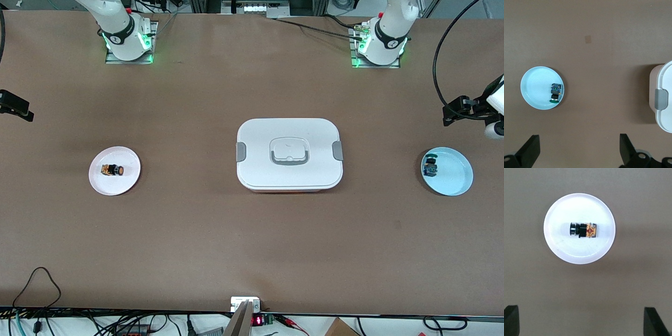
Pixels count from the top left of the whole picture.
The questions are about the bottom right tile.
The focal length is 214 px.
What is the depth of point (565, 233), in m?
0.569
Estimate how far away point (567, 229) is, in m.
0.566
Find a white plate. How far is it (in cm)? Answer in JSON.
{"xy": [579, 259], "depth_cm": 57.3}
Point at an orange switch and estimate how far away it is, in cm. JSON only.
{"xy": [583, 230], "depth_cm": 53.6}
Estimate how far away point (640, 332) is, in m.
0.617
